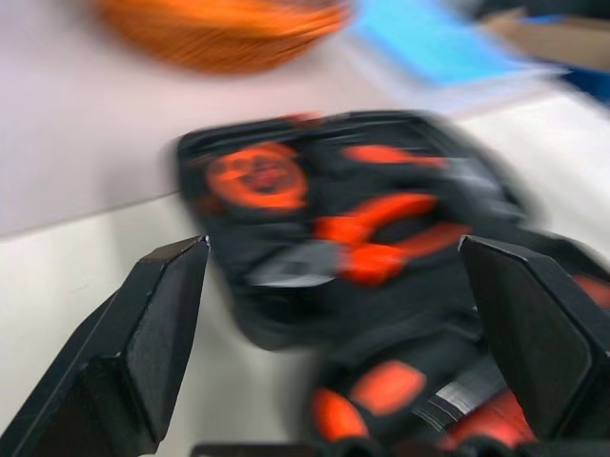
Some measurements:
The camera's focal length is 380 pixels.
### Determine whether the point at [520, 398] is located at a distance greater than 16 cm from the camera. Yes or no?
No.

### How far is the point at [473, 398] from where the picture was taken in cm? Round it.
Approx. 17 cm.

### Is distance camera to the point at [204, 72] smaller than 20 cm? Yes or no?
No.

